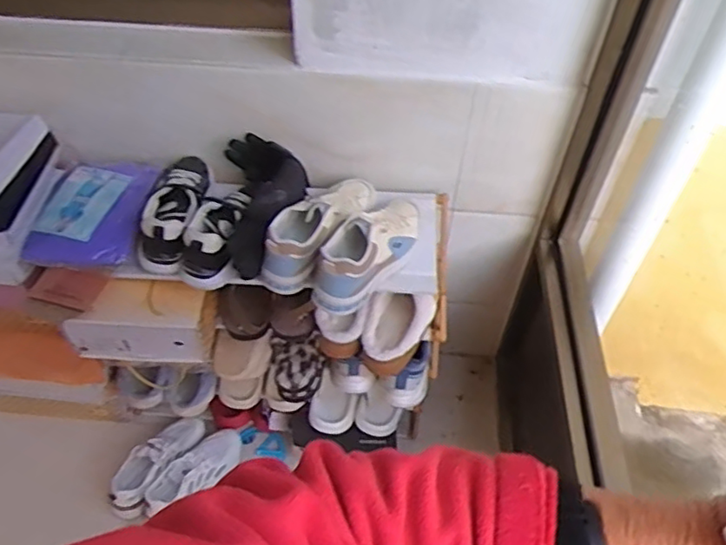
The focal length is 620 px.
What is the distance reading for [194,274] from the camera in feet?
3.343

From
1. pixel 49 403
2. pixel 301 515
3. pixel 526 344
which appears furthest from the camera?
pixel 526 344

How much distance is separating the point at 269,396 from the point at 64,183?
0.589 m

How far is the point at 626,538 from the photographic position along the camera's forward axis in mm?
305

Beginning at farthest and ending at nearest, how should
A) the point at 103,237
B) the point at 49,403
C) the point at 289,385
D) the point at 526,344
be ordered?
the point at 526,344, the point at 49,403, the point at 289,385, the point at 103,237

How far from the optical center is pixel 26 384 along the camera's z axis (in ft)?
4.317

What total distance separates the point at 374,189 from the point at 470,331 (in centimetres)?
54.3

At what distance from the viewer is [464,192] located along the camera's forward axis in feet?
4.044

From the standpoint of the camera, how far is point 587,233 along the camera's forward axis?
1.251 meters

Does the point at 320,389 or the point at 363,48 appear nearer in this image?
the point at 363,48

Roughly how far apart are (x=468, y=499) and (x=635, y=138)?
95.8cm

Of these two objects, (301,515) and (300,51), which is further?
(300,51)

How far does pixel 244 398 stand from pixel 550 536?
1103 mm

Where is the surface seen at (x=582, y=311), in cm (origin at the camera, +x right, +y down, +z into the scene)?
(40.4, 7.3, 114.1)

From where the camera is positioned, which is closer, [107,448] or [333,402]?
[333,402]

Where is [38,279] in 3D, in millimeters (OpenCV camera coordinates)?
(-519, 10, 991)

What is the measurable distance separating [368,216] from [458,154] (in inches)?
9.78

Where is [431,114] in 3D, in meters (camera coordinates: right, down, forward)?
(0.122, -0.284, 1.112)

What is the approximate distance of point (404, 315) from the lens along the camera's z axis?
1153 millimetres

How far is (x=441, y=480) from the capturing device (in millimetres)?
331

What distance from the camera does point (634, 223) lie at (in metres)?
1.176

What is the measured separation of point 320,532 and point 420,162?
96.8 centimetres

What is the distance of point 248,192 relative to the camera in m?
1.103
